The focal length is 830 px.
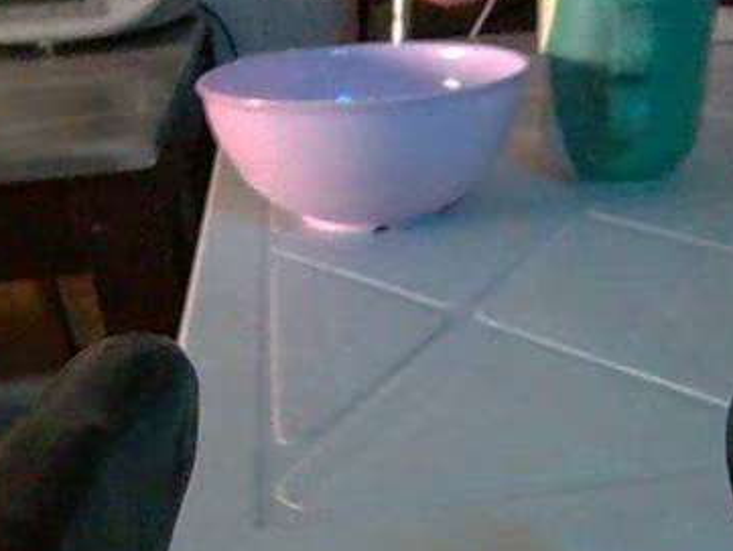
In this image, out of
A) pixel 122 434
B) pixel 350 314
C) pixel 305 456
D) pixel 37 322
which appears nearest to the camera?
pixel 122 434

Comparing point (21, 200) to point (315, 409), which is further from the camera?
point (21, 200)

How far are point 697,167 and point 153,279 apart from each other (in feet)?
1.22

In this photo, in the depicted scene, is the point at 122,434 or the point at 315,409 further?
the point at 315,409

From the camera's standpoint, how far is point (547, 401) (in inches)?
9.17

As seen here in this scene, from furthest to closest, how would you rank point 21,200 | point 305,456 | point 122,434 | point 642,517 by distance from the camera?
point 21,200, point 305,456, point 642,517, point 122,434

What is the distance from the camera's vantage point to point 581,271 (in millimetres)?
310

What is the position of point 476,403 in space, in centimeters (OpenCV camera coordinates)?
(3.1, 3.7, 23.5)

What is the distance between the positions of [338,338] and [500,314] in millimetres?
57

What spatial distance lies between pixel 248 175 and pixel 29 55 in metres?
0.61

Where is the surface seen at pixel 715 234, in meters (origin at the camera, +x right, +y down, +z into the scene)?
(0.143, -0.016, 0.333)

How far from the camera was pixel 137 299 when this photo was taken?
60.2 centimetres

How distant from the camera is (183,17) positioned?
1010 millimetres

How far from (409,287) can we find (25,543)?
249mm

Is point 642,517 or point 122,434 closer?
point 122,434

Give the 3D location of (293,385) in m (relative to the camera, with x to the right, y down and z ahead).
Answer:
(-0.023, 0.034, 0.252)

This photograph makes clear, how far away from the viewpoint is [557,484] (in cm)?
19.9

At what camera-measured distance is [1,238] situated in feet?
1.84

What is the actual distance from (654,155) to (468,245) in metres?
0.11

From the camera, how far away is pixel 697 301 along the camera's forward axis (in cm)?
28.1

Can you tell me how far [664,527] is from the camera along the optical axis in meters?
0.18

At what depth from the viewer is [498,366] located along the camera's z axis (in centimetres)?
25.1

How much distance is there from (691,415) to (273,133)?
0.19 m
